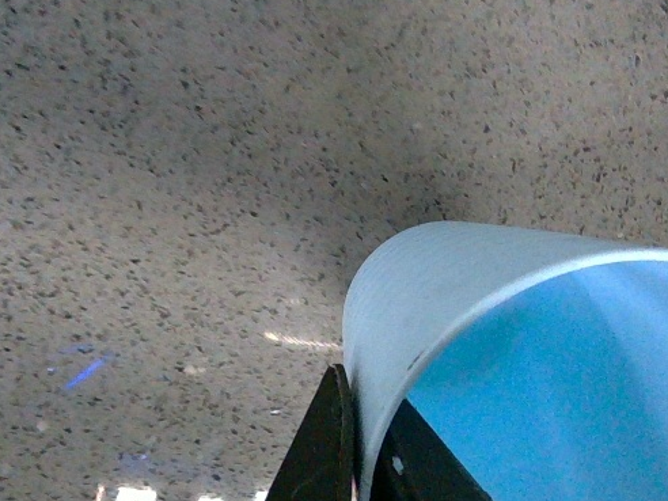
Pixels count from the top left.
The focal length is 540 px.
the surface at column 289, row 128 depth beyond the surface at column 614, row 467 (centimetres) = 5.8
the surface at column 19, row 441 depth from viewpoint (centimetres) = 16.4
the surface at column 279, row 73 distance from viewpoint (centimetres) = 18.1
